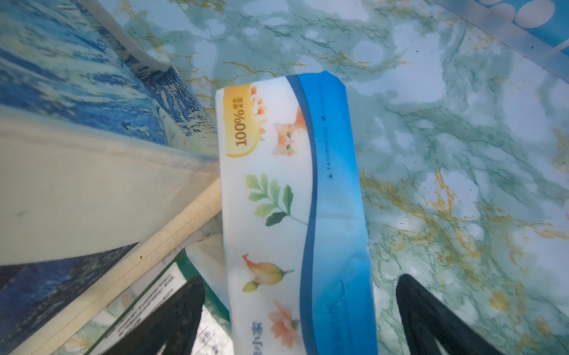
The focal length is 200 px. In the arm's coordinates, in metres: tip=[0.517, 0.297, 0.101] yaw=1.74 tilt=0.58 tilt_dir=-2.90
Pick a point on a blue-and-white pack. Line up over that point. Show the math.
Blue-and-white pack: at (292, 200)
Where the gripper would land: (296, 286)
Offset right in the image ≈ -0.001 m
Offset up in the image ≈ 0.039 m
Image right, in the arm's axes = (cos(yaw), sin(yaw)) = (cos(1.74), sin(1.74)) = (-0.168, 0.986)
Image up, in the arm's axes = (-sin(yaw), cos(yaw)) = (-0.986, -0.168)
Move = offset right · image right + offset up · image up = -0.001 · (-0.168, 0.986) + 0.039 · (-0.986, -0.168) = (-0.038, -0.008) m
Goal = tip + move = (0.517, 0.297) + (-0.038, -0.008) = (0.479, 0.289) m
Distance to move = √((-0.038)² + (-0.008)²) = 0.039 m
Lined up to begin with (within 0.02 m)? 0.039 ≥ 0.02, so no
